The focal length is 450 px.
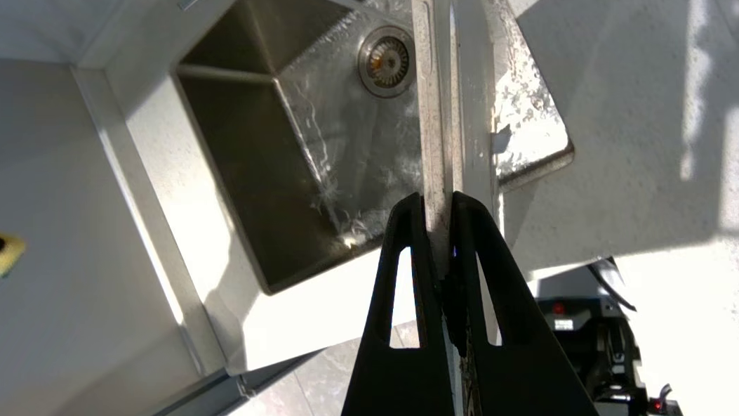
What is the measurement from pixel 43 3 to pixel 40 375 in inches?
20.50

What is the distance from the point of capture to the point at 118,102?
850mm

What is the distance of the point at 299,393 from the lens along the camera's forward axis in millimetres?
2000

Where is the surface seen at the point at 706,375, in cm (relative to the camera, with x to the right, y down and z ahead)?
(30.8, 15.3, 38.7)

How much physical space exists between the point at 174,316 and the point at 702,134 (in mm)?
794

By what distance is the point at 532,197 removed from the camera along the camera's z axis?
18.21 inches

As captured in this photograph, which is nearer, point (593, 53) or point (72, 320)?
point (593, 53)

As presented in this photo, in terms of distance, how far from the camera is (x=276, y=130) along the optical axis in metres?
0.88

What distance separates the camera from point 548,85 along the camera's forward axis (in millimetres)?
435

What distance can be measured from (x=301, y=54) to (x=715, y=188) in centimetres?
70.1

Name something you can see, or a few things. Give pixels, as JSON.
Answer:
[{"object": "board", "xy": [436, 74]}]

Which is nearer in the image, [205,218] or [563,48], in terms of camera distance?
[563,48]

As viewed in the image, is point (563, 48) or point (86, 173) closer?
point (563, 48)

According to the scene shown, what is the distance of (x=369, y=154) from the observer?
84.8cm

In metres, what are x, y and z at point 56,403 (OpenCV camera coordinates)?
(-0.430, 0.269, 0.632)

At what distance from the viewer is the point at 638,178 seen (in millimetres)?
398

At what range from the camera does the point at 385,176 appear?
831mm

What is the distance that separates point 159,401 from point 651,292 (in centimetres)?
72.0
